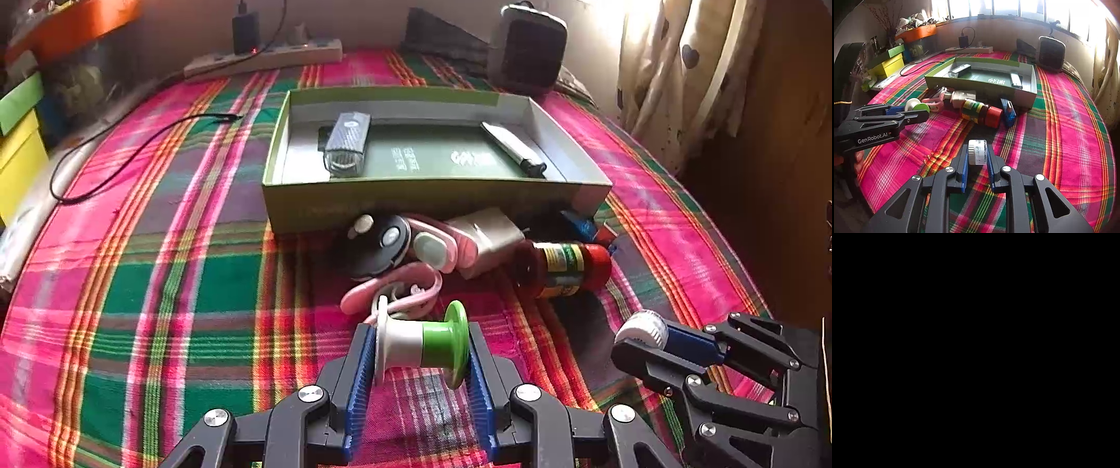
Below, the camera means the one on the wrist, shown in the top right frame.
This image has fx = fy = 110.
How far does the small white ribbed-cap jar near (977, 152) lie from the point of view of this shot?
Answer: 0.103 m
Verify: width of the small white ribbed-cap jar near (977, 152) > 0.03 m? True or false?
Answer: false
